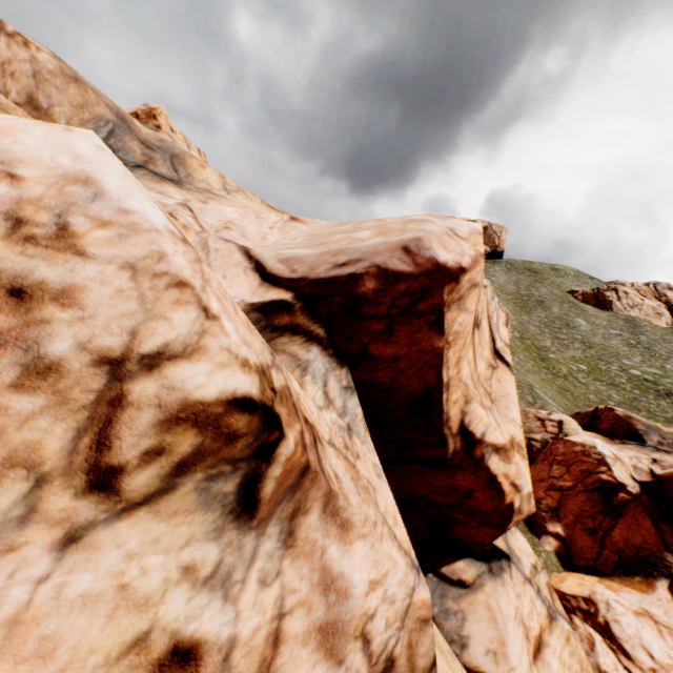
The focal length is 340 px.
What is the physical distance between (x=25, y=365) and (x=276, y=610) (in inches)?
143

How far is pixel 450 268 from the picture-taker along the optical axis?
6.20 meters

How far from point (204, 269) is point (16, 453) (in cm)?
264

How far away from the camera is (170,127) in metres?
27.8

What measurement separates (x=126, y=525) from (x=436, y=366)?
17.8 feet

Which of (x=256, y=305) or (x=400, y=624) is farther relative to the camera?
(x=256, y=305)

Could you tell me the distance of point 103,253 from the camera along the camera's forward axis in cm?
356

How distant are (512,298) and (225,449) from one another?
71658mm

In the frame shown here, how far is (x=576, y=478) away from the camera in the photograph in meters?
18.1

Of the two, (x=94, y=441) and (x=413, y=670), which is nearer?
(x=94, y=441)

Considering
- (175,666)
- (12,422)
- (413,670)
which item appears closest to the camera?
(12,422)

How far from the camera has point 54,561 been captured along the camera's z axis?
9.20ft

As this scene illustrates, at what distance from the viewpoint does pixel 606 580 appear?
14609mm

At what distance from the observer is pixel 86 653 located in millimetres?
2848

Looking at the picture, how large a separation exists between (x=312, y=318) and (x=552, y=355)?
4774cm

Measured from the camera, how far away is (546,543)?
16531 mm

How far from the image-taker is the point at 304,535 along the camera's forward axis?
4.24 m

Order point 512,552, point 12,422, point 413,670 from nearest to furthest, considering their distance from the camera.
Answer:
point 12,422 < point 413,670 < point 512,552

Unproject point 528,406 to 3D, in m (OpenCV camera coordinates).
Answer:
(16.28, 5.93, 28.55)

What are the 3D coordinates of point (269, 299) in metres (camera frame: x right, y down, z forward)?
(-1.27, -0.71, 6.39)

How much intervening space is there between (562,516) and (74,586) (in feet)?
69.1

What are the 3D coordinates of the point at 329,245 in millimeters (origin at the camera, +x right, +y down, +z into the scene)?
(-144, -1914, 7082)
